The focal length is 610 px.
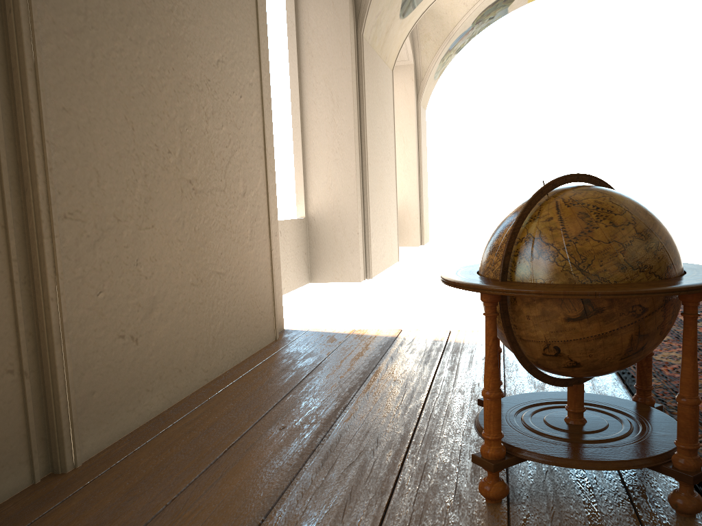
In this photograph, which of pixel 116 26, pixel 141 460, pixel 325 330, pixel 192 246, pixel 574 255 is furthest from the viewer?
pixel 325 330

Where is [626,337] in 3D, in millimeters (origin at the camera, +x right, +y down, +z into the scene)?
(1144, 261, 2521)

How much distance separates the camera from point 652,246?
8.24ft

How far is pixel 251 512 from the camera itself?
2701mm

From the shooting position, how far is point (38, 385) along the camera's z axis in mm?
3133

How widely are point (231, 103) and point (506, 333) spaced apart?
3538mm

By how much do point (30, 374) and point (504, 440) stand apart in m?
2.36

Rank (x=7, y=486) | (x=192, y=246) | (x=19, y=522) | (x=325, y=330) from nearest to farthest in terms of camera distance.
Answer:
(x=19, y=522)
(x=7, y=486)
(x=192, y=246)
(x=325, y=330)

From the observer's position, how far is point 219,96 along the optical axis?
500 centimetres

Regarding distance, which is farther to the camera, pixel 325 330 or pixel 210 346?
pixel 325 330

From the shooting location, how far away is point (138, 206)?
152 inches

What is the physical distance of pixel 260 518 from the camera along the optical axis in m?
2.65

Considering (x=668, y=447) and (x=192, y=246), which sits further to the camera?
(x=192, y=246)

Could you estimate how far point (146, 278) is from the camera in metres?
3.94

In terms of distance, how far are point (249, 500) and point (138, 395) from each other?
4.50 feet

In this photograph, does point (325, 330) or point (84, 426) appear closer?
point (84, 426)

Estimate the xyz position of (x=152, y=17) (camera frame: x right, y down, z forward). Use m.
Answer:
(-1.32, -1.72, 4.05)

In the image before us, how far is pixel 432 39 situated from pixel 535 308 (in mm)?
15990

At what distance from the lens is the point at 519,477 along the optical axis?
293 centimetres

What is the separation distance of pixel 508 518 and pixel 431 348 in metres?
2.99

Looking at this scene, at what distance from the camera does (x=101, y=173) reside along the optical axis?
3.51 metres

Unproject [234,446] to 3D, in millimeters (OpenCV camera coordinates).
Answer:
(-660, 977, 3454)

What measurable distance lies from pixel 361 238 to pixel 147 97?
22.1 feet
